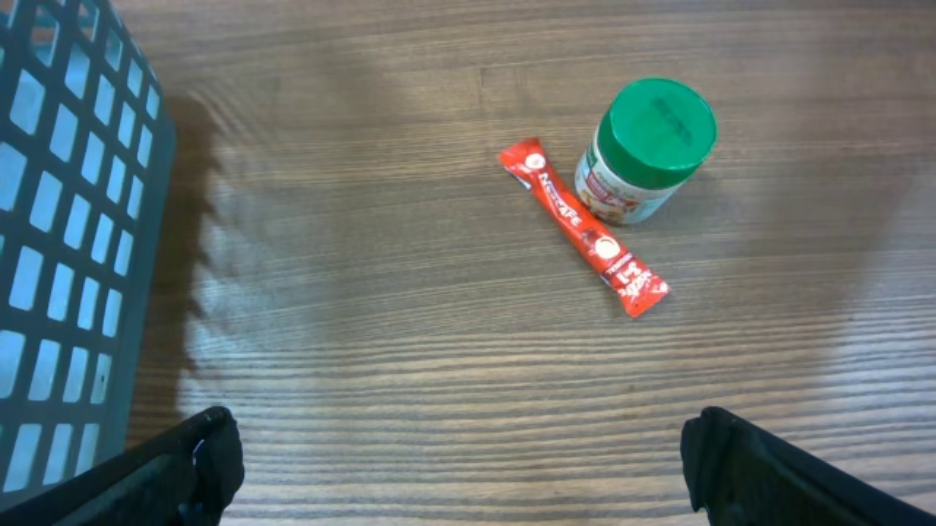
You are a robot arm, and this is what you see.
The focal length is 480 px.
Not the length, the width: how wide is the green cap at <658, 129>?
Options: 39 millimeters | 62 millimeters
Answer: 62 millimeters
